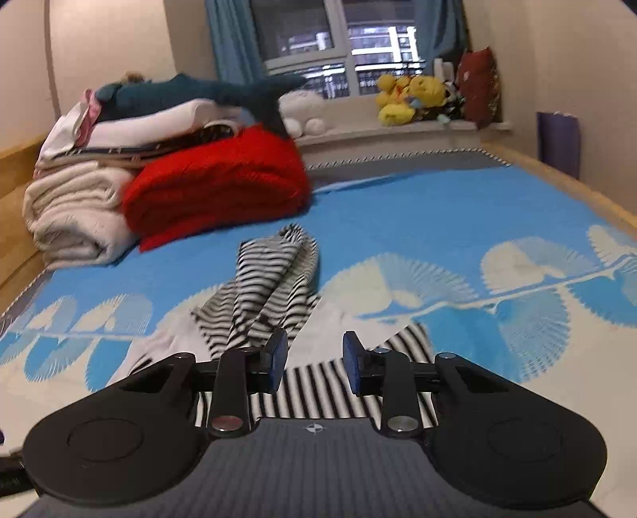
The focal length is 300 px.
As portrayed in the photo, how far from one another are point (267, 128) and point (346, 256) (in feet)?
1.887

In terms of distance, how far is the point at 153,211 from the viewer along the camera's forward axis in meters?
0.792

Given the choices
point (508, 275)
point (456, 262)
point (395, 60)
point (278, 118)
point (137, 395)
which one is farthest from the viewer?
point (395, 60)

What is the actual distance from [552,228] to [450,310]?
0.403 metres

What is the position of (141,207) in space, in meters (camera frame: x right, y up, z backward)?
(-0.528, 0.190, -0.773)

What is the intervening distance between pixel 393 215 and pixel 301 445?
28.42 inches

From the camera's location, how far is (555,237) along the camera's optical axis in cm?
50.3

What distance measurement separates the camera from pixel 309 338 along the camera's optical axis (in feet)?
1.356

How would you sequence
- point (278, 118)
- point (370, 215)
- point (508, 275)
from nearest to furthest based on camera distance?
point (508, 275) → point (370, 215) → point (278, 118)

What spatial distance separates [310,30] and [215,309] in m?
2.031

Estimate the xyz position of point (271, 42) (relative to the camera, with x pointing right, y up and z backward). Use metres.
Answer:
(-0.322, 1.584, -1.618)

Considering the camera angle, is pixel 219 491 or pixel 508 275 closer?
pixel 219 491

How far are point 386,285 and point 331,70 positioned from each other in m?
1.873

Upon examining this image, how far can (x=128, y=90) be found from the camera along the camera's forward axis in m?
0.801

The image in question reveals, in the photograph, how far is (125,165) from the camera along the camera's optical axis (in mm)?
815

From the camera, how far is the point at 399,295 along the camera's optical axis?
1.555 feet

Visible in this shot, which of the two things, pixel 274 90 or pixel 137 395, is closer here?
pixel 137 395

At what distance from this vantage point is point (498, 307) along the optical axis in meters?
0.396

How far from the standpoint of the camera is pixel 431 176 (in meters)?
0.929

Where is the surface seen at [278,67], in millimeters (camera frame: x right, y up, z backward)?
(-271, 1405, -1716)

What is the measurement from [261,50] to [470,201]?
1825 millimetres

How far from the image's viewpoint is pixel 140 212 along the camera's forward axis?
2.573ft
